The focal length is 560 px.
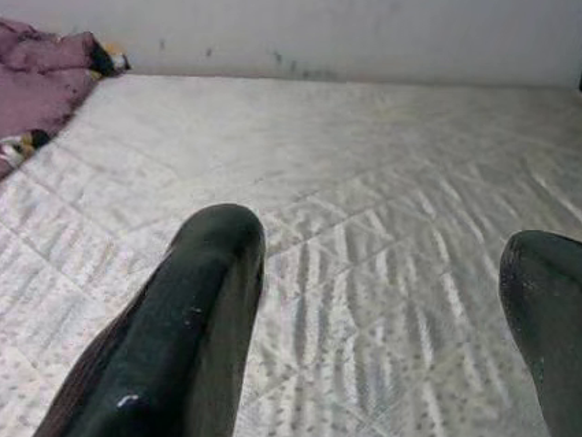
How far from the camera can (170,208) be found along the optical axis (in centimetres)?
91.2

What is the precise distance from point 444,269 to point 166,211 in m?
0.440

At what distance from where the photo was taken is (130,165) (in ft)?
3.445

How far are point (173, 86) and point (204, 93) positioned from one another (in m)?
0.100

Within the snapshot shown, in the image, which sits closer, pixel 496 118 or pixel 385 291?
pixel 385 291

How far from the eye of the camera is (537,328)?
3.52 inches

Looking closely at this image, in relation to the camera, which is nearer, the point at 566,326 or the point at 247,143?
the point at 566,326

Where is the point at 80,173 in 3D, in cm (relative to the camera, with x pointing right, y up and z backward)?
(-36.8, 8.0, -101.7)

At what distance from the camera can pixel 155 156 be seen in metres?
1.080

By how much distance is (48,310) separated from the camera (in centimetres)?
70.8

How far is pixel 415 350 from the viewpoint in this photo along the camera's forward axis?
63.7cm

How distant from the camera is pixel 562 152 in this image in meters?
1.113

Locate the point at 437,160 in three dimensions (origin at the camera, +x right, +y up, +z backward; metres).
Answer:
(0.287, 0.114, -1.073)

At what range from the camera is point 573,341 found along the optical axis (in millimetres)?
75

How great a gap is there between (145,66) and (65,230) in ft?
2.589

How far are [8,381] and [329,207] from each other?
0.502m

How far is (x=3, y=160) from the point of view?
1025 millimetres

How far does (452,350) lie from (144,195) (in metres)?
0.567

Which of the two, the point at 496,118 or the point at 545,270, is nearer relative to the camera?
the point at 545,270

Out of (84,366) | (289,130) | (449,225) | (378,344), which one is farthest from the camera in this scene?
(289,130)

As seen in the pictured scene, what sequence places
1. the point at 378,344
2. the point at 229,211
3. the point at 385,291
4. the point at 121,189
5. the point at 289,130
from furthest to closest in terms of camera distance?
the point at 289,130, the point at 121,189, the point at 385,291, the point at 378,344, the point at 229,211

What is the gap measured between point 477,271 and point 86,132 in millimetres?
828

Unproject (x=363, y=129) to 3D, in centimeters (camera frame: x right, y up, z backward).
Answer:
(15.8, 19.6, -120.9)
